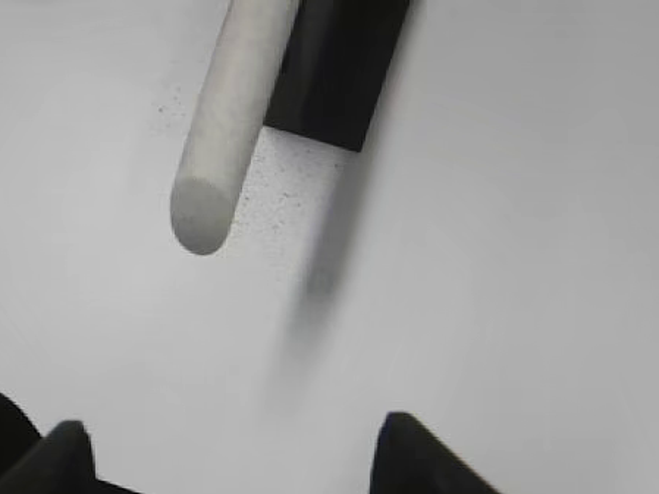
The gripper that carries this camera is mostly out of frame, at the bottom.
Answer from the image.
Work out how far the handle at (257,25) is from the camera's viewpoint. 197 mm
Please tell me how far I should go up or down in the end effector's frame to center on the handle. 66 mm up
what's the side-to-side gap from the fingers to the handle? 9 mm right
